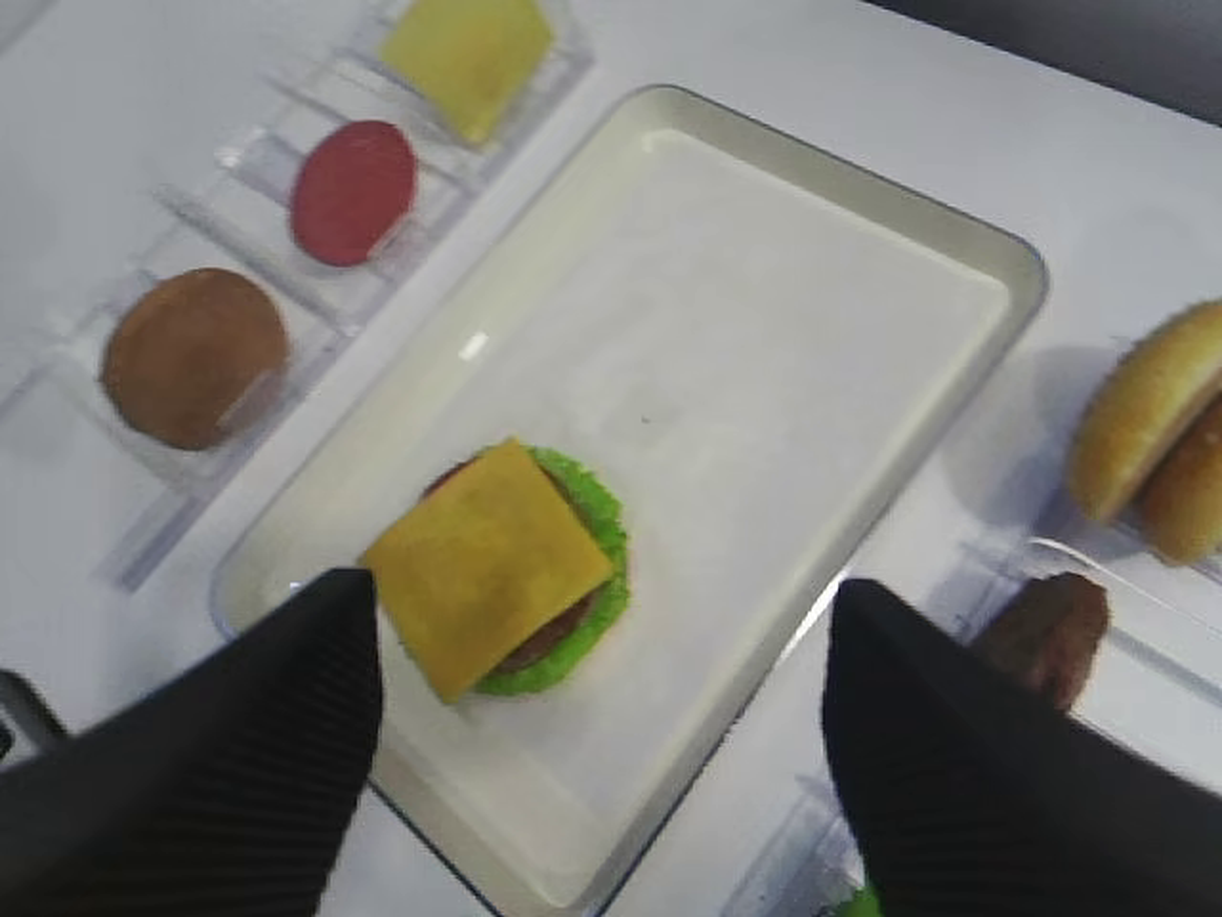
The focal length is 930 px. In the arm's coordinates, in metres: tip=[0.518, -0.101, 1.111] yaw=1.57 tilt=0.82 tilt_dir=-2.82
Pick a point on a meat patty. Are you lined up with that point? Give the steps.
Meat patty: at (1041, 640)
Where the gripper would land if it went straight down: (845, 754)
Offset right in the picture: about 0.073 m
Offset up in the picture: about 0.030 m
Picture right, in the arm's axes = (cos(yaw), sin(yaw)) = (cos(1.57), sin(1.57)) = (0.001, 1.000)
Picture up, in the arm's axes = (-sin(yaw), cos(yaw)) = (-1.000, 0.001)
Move = offset right * picture right + offset up * picture up = 0.073 * (0.001, 1.000) + 0.030 * (-1.000, 0.001) = (-0.030, 0.073) m
Goal = tip + move = (0.518, -0.101) + (-0.030, 0.073) = (0.488, -0.028) m
Distance to move = sqrt((-0.030)^2 + 0.073^2) = 0.079 m
Lined up (within 0.02 m)? 0.079 >= 0.02, so no
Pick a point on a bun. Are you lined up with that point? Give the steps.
Bun: at (1169, 377)
Where the gripper would land if it went straight down: (845, 754)
Offset right in the picture: about 0.123 m
Offset up in the picture: about 0.109 m
Picture right, in the arm's axes = (cos(yaw), sin(yaw)) = (cos(1.57), sin(1.57)) = (0.001, 1.000)
Picture up, in the arm's axes = (-sin(yaw), cos(yaw)) = (-1.000, 0.001)
Move = offset right * picture right + offset up * picture up = 0.123 * (0.001, 1.000) + 0.109 * (-1.000, 0.001) = (-0.109, 0.123) m
Goal = tip + move = (0.518, -0.101) + (-0.109, 0.123) = (0.409, 0.022) m
Distance to move = sqrt((-0.109)^2 + 0.123^2) = 0.164 m
Lined up (within 0.02 m)? 0.164 >= 0.02, so no
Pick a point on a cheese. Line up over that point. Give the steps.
Cheese: at (493, 554)
Where the gripper would land if it went straight down: (845, 754)
Offset right in the picture: about -0.137 m
Offset up in the picture: about 0.081 m
Picture right, in the arm's axes = (cos(yaw), sin(yaw)) = (cos(1.57), sin(1.57)) = (0.001, 1.000)
Picture up, in the arm's axes = (-sin(yaw), cos(yaw)) = (-1.000, 0.001)
Move = offset right * picture right + offset up * picture up = -0.137 * (0.001, 1.000) + 0.081 * (-1.000, 0.001) = (-0.081, -0.137) m
Goal = tip + move = (0.518, -0.101) + (-0.081, -0.137) = (0.437, -0.238) m
Distance to move = sqrt((-0.081)^2 + (-0.137)^2) = 0.159 m
Lined up before moving (within 0.02 m)? 0.159 >= 0.02, so no
